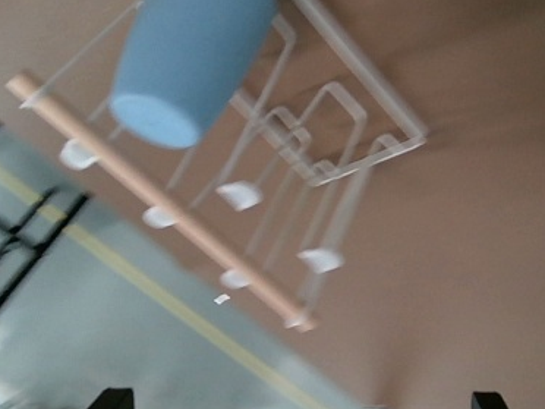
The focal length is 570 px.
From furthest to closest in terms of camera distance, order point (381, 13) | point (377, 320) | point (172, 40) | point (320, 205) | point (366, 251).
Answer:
point (377, 320) → point (366, 251) → point (320, 205) → point (381, 13) → point (172, 40)

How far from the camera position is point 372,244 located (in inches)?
23.89

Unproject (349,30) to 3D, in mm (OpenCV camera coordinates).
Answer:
(56, -128, 408)

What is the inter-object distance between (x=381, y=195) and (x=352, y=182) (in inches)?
2.64

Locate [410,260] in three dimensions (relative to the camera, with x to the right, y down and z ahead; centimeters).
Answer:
(14.9, 6.0, 60.0)

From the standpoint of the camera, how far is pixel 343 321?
0.780 m

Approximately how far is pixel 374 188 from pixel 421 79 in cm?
14.3

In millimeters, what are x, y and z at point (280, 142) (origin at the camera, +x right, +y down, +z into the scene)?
(8, -58, 534)

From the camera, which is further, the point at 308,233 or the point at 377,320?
the point at 377,320

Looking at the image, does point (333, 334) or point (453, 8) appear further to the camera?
point (333, 334)

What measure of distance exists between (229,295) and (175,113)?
549 millimetres

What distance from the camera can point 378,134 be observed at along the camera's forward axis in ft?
1.559

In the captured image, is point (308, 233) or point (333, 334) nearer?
point (308, 233)

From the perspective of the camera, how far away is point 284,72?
18.38 inches

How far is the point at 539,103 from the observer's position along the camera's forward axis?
0.385 metres

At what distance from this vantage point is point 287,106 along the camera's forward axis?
19.54 inches

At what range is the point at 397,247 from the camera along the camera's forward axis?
594mm

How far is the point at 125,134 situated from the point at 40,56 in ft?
0.368

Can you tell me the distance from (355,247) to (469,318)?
0.535 ft

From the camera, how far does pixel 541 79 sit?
37.1cm

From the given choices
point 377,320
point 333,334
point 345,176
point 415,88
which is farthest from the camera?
point 333,334

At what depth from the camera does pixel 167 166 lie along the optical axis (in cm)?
65.7

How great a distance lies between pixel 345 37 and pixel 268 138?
14.7 cm
